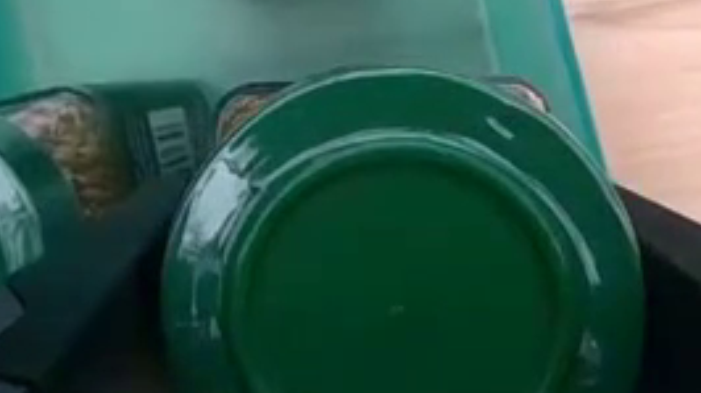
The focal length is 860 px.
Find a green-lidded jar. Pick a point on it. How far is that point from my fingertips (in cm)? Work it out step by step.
Where the fingertips would meet: at (365, 220), depth ~ 11.0 cm
Green-lidded jar: at (404, 272), depth ~ 7.7 cm
Ahead = object depth - fingertip depth = 7.7 - 11.0 = -3.3 cm
Right of the fingertips ~ 0.1 cm
Down from the fingertips ~ -0.1 cm
Total distance = sqrt(ahead**2 + right**2 + down**2) = sqrt((-3.3)**2 + 0.1**2 + (-0.1)**2) = 3.3 cm
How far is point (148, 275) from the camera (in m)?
0.083
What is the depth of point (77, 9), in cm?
21.5
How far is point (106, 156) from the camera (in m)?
0.131
